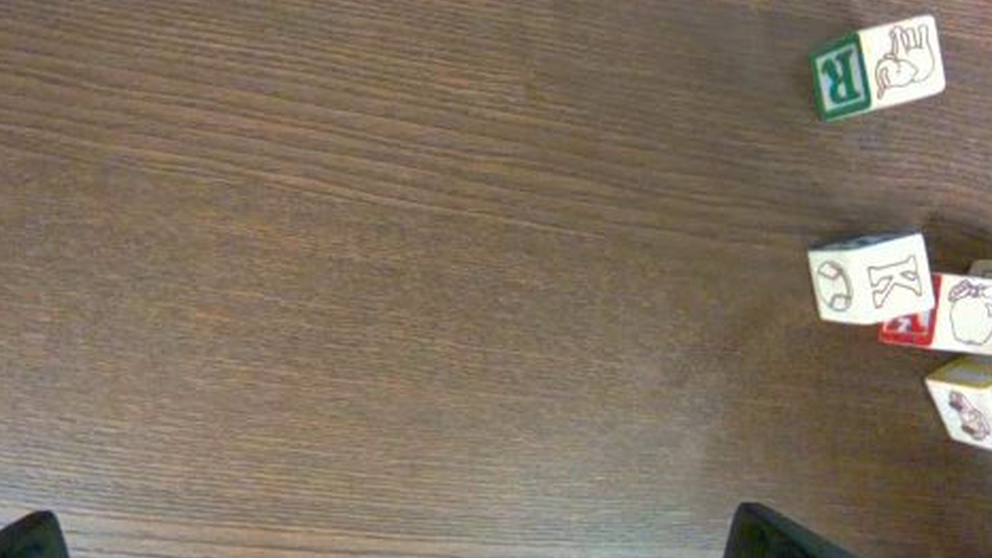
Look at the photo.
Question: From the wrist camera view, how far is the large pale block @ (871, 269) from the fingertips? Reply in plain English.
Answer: Measured at the fingertips, my distance to the large pale block @ (871, 269) is 10.1 inches.

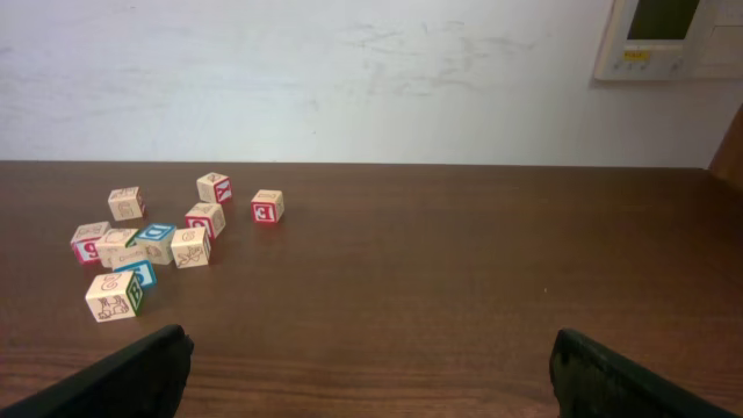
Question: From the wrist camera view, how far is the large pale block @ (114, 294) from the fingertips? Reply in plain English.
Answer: Measured at the fingertips, my distance to the large pale block @ (114, 294) is 12.0 inches.

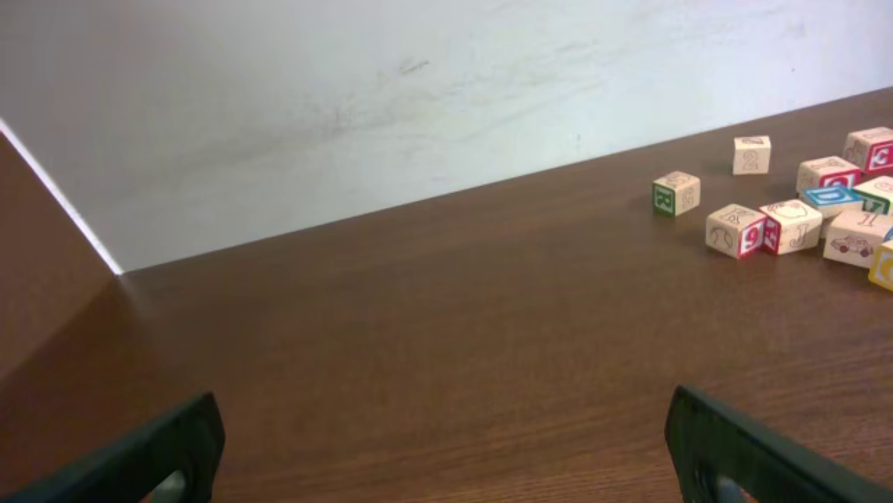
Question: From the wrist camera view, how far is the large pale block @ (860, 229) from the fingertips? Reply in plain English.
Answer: Measured at the fingertips, my distance to the large pale block @ (860, 229) is 14.2 inches.

